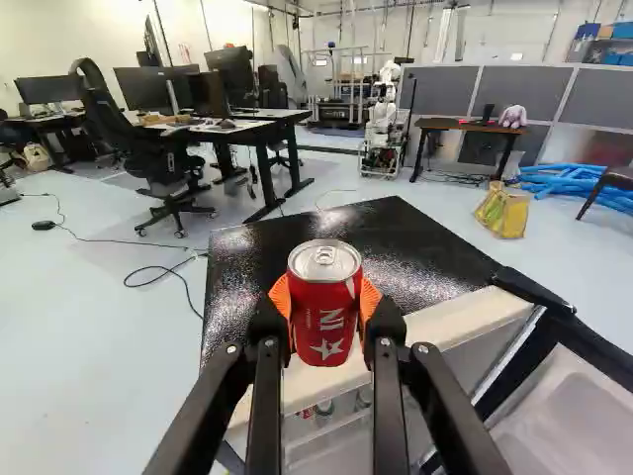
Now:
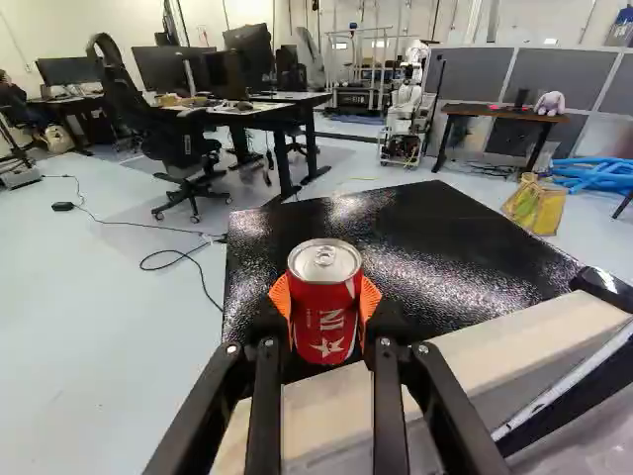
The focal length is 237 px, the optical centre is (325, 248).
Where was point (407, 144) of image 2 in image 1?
[386, 157]
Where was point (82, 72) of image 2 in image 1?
[63, 91]
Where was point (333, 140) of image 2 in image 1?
[316, 152]
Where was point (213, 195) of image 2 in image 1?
[197, 210]
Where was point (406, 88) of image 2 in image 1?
[381, 105]
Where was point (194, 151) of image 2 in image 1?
[177, 168]
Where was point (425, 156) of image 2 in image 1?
[403, 167]
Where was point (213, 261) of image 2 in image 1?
[197, 276]
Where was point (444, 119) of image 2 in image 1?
[418, 132]
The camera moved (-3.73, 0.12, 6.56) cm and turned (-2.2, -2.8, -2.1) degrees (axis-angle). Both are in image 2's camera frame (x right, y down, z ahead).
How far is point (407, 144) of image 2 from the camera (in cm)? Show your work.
In image 1: (386, 157)
Lens distortion: small
With the camera's turn undone = (386, 157) rotated by (2.2, 2.8, 2.1) degrees = (403, 148)
Disparity in x = 403 - 407 = -4 px, too small to triangulate
Estimated depth: about 269.9 cm
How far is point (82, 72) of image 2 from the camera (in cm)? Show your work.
In image 1: (63, 91)
Lens distortion: too large to triangulate
Estimated depth: about 288.1 cm
